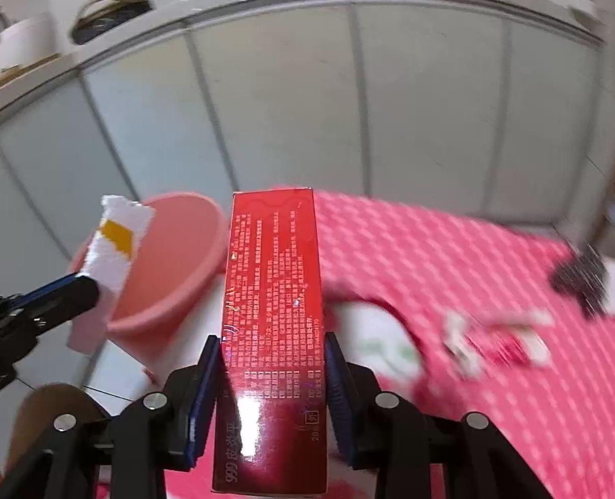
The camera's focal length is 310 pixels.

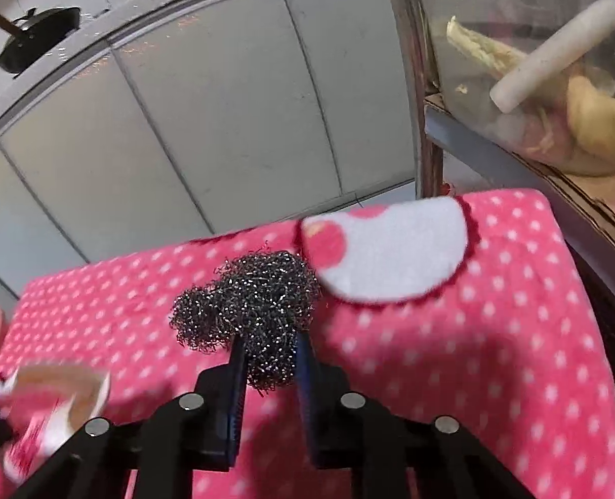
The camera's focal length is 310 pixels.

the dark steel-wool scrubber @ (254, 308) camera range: 4.8 inches
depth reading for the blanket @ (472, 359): 5.3 inches
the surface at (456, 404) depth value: 4.8 inches
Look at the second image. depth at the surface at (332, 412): 3.0 inches
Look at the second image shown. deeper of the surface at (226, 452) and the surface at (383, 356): the surface at (383, 356)
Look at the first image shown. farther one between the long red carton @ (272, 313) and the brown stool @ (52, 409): the brown stool
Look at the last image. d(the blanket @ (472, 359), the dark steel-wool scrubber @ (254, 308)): 4.3 inches
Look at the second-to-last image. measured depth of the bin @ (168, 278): 18.5 inches
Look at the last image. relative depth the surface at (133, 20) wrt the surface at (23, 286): -10.7 inches
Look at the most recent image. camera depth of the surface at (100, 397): 6.1 inches
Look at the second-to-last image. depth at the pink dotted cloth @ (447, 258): 10.5 inches
